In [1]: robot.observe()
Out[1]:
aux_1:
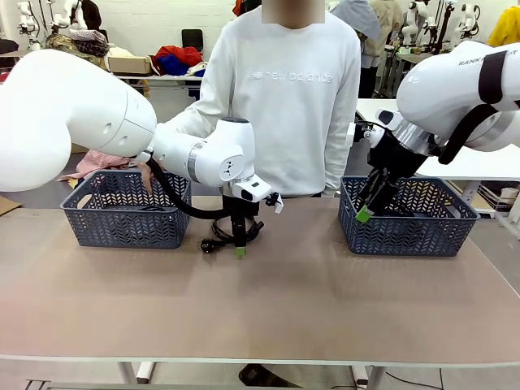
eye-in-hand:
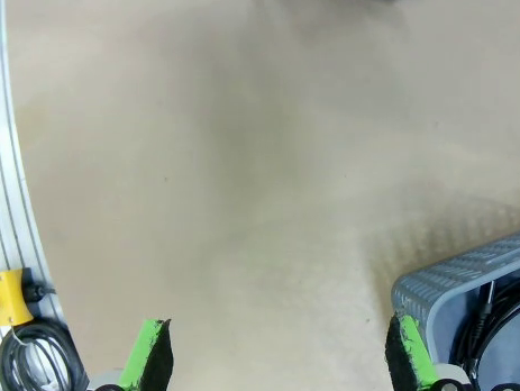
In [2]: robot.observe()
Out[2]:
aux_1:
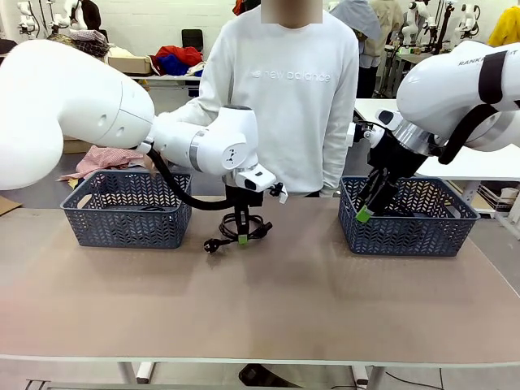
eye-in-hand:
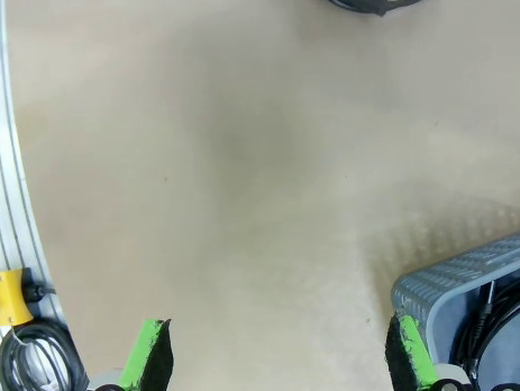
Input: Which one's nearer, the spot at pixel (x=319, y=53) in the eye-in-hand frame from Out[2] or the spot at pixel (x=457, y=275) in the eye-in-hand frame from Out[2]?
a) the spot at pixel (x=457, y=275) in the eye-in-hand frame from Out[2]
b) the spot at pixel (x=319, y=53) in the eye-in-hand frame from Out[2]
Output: a)
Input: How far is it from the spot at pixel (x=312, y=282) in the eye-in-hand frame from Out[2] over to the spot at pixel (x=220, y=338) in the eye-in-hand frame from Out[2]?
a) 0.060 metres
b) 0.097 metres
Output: b)
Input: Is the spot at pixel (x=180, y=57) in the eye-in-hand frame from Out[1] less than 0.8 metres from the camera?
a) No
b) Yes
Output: b)
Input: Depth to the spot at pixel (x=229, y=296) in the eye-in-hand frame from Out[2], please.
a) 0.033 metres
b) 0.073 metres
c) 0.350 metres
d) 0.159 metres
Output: c)
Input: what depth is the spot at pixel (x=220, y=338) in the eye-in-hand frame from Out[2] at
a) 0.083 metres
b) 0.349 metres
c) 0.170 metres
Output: b)
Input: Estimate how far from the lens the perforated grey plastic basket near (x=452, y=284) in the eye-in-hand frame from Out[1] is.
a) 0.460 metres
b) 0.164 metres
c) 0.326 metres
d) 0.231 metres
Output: d)
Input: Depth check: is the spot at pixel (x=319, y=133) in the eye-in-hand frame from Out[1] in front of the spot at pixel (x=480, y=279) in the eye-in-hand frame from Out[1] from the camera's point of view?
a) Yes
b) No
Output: b)
